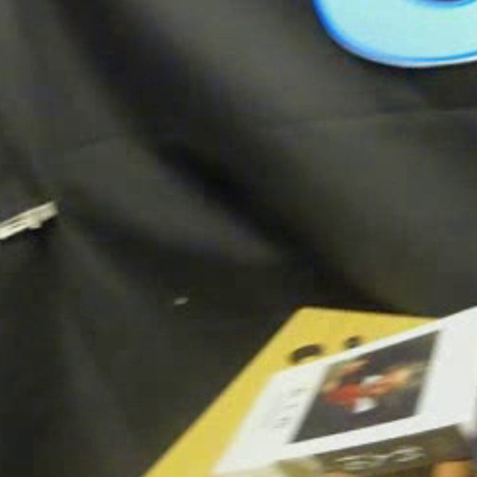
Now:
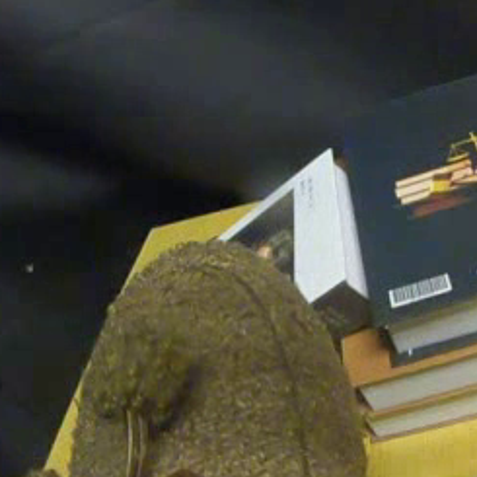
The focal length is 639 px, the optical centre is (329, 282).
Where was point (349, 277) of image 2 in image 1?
[465, 420]
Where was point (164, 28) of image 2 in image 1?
[377, 141]
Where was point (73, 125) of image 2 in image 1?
[267, 198]
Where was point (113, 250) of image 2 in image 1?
[257, 311]
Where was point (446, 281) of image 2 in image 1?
out of view
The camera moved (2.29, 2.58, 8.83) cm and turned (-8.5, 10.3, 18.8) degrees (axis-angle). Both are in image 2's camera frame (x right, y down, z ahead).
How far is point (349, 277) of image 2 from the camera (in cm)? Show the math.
In image 1: (465, 420)
Lens distortion: too large to triangulate
Depth ~ 37.4 cm
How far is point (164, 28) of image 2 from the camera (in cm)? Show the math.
In image 1: (377, 141)
Lens distortion: too large to triangulate
Depth ~ 63.5 cm
